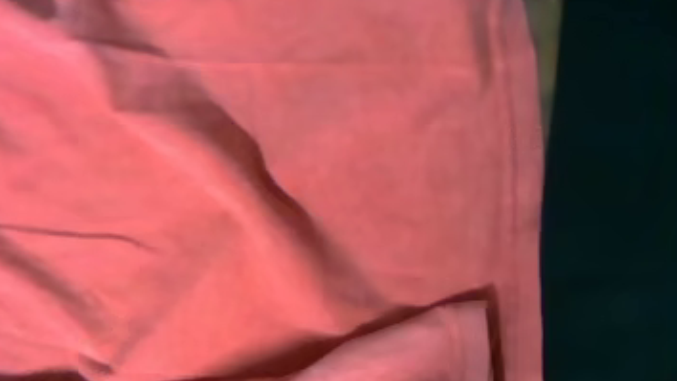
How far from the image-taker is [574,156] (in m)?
0.251

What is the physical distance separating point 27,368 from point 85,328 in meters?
0.043

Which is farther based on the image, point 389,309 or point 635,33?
point 389,309

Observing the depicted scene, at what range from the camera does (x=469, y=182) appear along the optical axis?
0.267 m

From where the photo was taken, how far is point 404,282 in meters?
0.277

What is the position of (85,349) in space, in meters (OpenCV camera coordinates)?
(-0.128, 0.081, 0.320)

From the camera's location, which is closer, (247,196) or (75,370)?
(247,196)

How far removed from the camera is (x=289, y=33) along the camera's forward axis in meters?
0.283

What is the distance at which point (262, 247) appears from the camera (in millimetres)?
293

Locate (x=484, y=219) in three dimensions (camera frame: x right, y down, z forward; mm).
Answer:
(64, 13, 266)

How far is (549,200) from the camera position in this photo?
255mm

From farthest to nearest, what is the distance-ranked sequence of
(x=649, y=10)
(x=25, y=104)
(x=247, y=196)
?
(x=25, y=104), (x=247, y=196), (x=649, y=10)

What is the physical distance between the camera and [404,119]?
0.893ft

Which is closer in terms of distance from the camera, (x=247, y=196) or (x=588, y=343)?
(x=588, y=343)

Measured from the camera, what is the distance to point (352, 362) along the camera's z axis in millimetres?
284

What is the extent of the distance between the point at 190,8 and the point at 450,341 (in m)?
0.193

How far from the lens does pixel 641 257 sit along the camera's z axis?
0.245 m

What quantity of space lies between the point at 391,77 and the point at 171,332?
162 mm

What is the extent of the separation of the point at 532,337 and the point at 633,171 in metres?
0.082

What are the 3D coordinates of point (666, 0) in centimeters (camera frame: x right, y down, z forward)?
(12.9, -7.4, 23.7)

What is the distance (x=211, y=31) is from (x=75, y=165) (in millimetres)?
96

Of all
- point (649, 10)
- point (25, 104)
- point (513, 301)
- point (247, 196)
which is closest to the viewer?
point (649, 10)

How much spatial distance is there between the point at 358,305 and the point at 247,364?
6.4 cm
